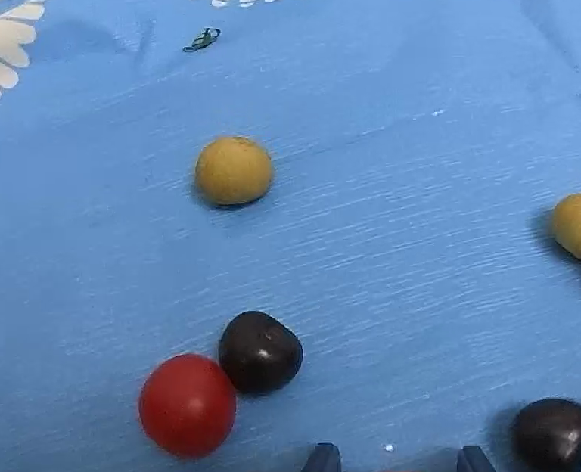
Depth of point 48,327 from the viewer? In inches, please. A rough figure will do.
Around 8 inches
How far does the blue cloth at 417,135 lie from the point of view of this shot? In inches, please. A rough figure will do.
Around 9 inches
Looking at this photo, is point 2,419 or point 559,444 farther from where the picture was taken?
Point 2,419
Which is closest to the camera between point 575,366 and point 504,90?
Point 575,366
